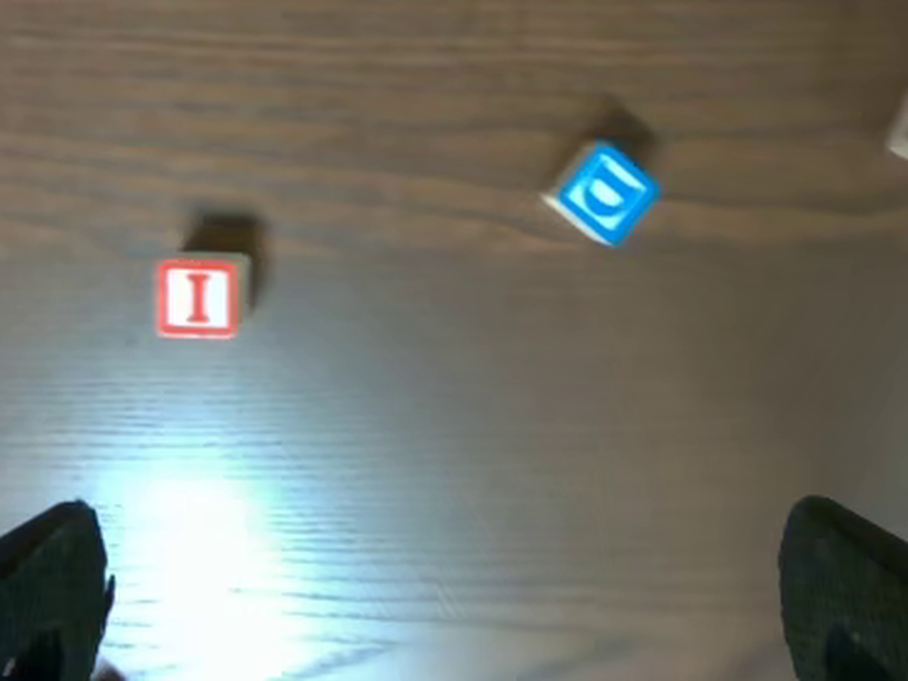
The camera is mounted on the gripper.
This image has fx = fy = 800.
If you stood opposite the camera facing the lens, which side is the red-edged block seen at (201, 282) on, left or right? -> right
If the red-edged block seen at (201, 282) were pushed a little toward the left edge of the frame, would it get farther from the centre? -> yes
